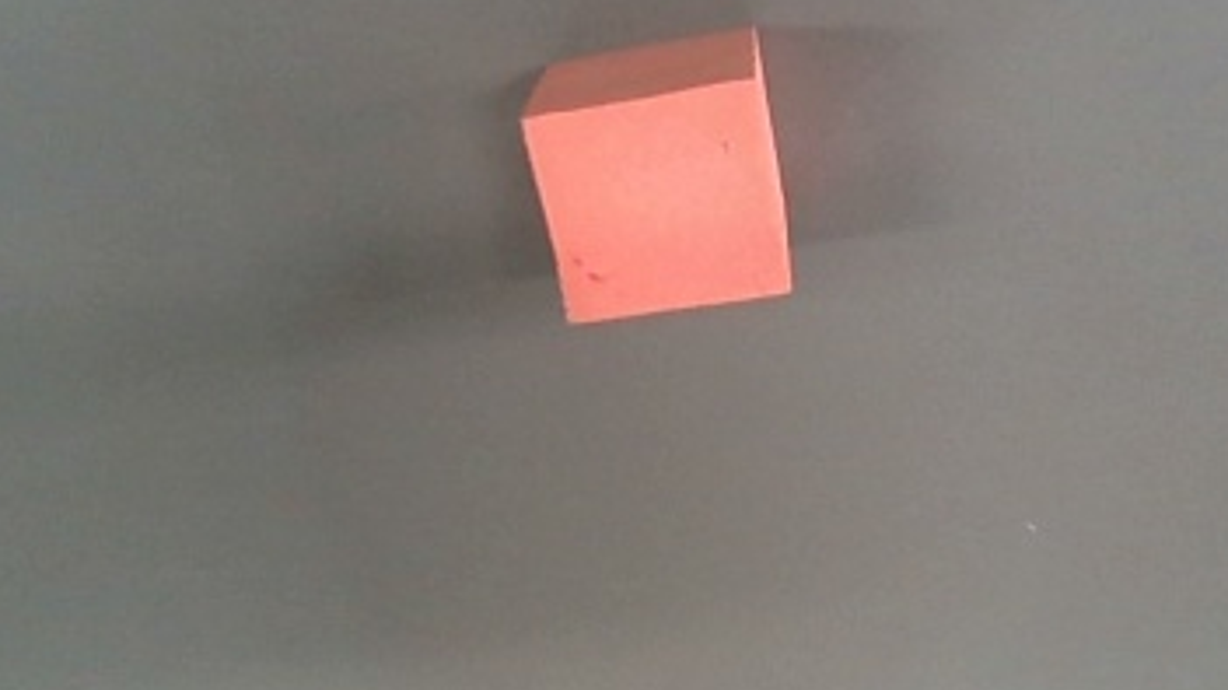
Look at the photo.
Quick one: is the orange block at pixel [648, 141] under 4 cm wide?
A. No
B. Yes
A
